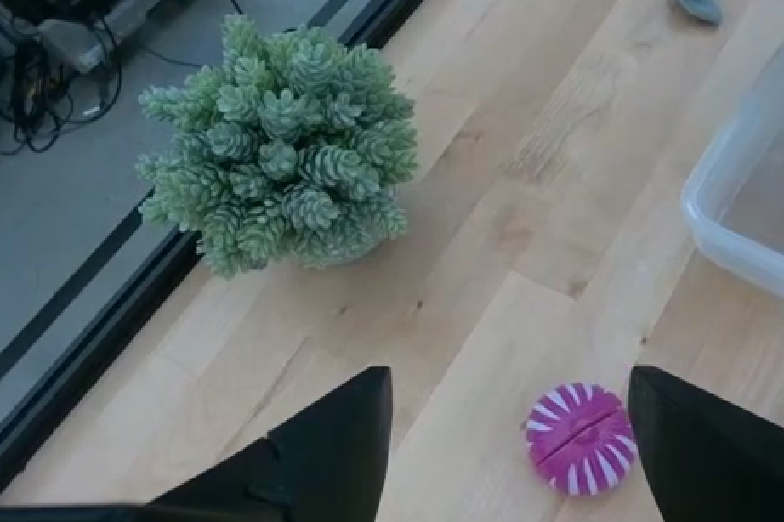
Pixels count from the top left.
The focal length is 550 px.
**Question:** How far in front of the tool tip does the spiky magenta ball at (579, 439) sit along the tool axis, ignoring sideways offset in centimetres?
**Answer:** Approximately 12.7cm

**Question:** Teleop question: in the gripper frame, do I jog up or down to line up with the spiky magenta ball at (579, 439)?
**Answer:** Down

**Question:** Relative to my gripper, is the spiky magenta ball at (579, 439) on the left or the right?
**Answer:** Right

